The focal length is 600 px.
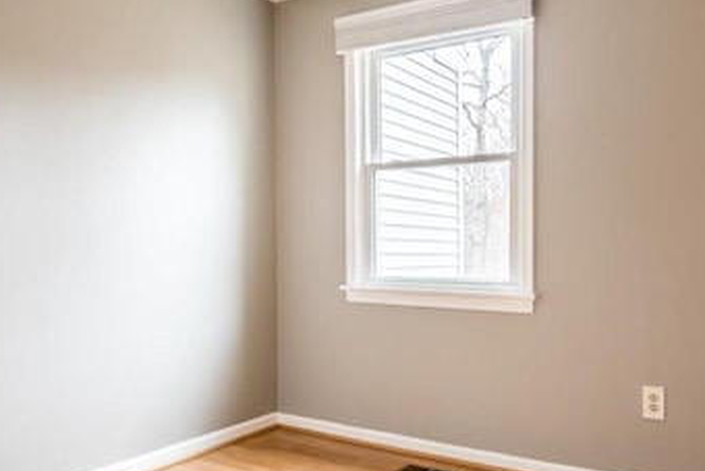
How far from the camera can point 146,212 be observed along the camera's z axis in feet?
10.3

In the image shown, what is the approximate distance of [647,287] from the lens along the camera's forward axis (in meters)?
2.32

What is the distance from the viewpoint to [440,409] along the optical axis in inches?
118

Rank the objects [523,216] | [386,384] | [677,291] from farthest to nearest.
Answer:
[386,384], [523,216], [677,291]

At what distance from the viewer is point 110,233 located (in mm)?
3002

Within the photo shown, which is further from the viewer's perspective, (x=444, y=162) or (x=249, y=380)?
(x=249, y=380)

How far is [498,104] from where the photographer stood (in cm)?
287

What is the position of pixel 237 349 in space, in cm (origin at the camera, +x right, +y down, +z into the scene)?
(-61, 65, 353)

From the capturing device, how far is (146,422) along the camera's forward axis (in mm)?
3097

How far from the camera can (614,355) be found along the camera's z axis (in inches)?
95.3

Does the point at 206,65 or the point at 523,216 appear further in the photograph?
the point at 206,65

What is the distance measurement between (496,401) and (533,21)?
180 cm

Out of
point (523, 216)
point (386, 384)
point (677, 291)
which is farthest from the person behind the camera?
point (386, 384)

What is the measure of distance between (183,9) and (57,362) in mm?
1792

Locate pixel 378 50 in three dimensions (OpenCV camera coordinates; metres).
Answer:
(0.17, -0.99, 3.32)

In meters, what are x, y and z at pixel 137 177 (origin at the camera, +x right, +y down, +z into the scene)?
(-0.98, -0.27, 3.11)

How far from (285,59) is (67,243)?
1.59m

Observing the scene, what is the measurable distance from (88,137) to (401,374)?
1823 millimetres

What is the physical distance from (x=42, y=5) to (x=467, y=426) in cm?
262

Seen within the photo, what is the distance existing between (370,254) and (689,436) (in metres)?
1.85

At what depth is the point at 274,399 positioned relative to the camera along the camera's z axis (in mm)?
3730

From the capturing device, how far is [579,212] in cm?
253

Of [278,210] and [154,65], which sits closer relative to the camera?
[154,65]
